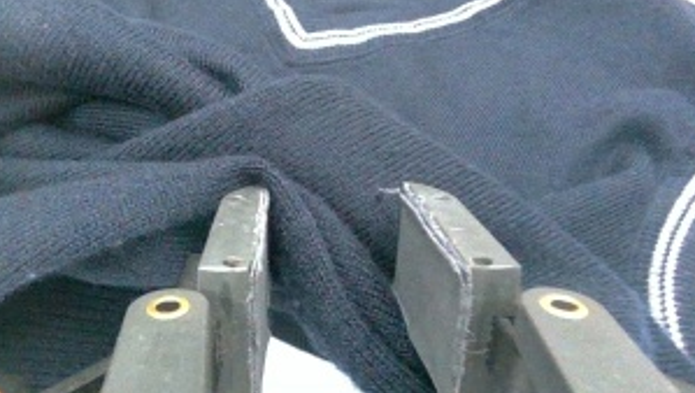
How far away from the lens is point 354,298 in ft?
0.387

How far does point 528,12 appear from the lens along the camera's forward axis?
0.267m

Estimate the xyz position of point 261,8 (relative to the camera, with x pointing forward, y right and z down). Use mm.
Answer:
(248, -43, -94)

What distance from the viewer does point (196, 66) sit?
0.160m

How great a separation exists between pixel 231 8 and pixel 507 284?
0.706ft

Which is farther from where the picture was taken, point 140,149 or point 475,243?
point 140,149

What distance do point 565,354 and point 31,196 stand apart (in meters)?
0.113

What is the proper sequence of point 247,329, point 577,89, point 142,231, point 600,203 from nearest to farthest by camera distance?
point 247,329, point 142,231, point 600,203, point 577,89

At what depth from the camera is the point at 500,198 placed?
0.135m

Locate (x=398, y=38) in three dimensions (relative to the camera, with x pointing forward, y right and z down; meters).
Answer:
(0.248, 0.024, -0.077)

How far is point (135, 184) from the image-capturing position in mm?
113

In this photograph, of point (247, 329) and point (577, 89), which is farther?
point (577, 89)

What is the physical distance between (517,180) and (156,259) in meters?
0.135

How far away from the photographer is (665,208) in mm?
190

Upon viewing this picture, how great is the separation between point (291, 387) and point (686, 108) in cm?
19.5

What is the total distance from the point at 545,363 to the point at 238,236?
0.050 meters

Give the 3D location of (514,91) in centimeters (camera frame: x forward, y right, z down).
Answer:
(22.9, 7.2, -4.6)

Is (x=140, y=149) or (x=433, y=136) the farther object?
(x=433, y=136)

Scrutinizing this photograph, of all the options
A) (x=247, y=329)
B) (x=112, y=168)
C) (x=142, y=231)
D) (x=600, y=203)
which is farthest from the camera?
(x=600, y=203)

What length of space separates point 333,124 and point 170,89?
0.052 m

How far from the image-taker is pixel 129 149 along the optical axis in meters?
0.134

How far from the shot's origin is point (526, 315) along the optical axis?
0.235ft

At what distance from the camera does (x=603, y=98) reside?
22.4 cm
